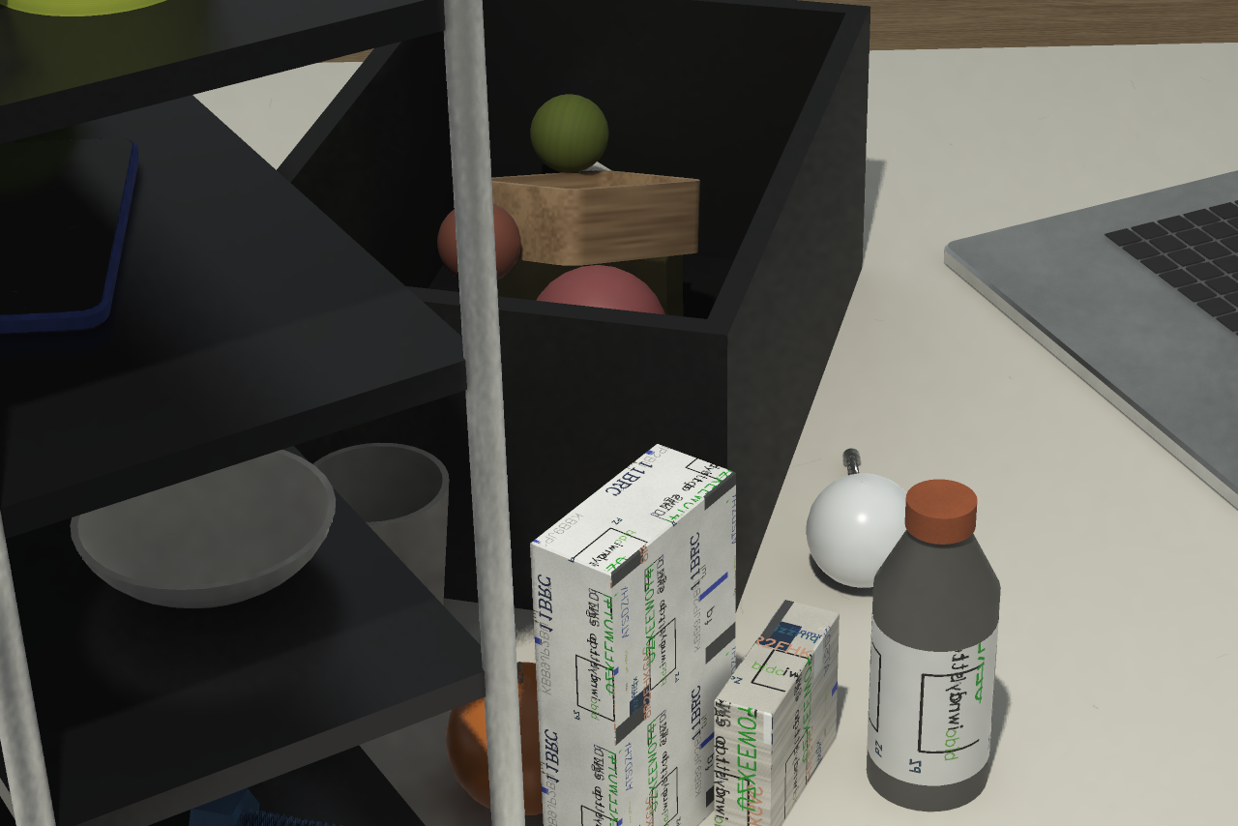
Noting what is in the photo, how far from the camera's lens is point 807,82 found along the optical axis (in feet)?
4.978

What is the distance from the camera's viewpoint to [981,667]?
1.129 meters

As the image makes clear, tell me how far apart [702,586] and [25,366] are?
0.306 meters

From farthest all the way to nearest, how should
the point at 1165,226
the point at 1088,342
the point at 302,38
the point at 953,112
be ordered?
the point at 953,112, the point at 1165,226, the point at 1088,342, the point at 302,38

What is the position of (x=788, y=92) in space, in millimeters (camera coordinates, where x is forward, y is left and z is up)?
(1523, -99, 186)

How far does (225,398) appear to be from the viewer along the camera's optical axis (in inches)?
36.05

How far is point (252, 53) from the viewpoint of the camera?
83.3 cm

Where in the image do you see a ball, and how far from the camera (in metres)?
[856,527], 1.272 metres

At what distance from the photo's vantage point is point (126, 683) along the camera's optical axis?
3.302ft

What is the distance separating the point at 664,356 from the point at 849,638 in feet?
0.586

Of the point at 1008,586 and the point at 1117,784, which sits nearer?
the point at 1117,784

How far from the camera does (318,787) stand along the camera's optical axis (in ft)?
3.827

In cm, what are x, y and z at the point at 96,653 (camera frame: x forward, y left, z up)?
(102.3, 20.4, -9.4)

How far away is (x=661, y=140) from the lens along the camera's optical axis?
1.561 m

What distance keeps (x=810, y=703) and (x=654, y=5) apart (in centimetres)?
51.5

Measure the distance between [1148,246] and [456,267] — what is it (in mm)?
468

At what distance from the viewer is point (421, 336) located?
37.37 inches

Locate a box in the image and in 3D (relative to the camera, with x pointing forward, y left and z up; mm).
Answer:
(635,644), at (1061, -7, -94)

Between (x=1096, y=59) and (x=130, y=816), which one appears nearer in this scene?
(x=130, y=816)
